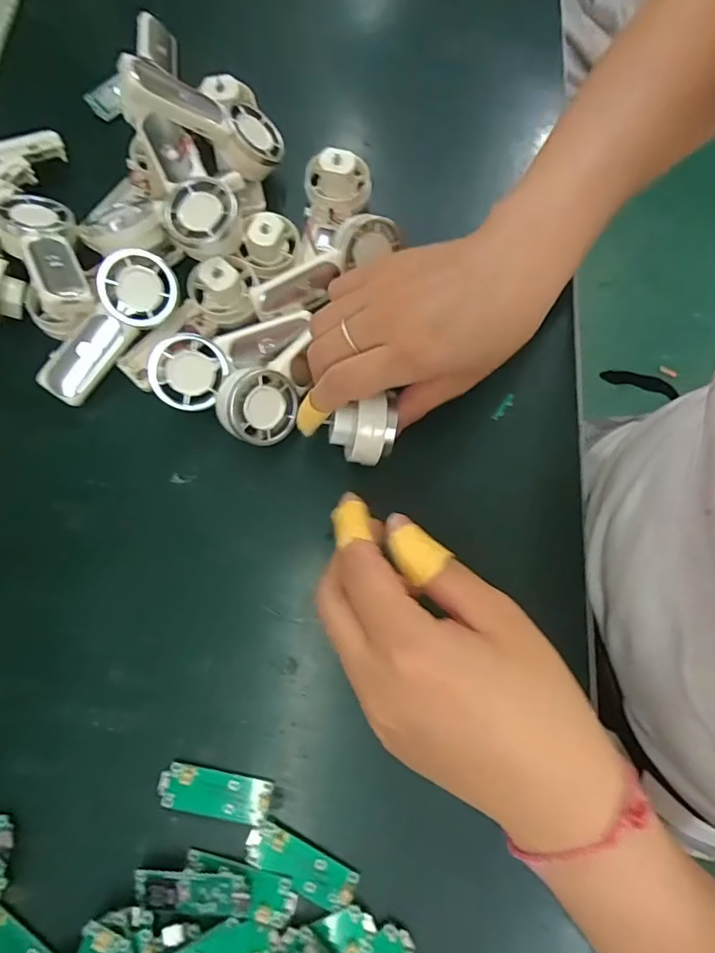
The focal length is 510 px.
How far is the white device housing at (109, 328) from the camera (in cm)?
27.9
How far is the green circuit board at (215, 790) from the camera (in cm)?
23.6
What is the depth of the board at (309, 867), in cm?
22.8
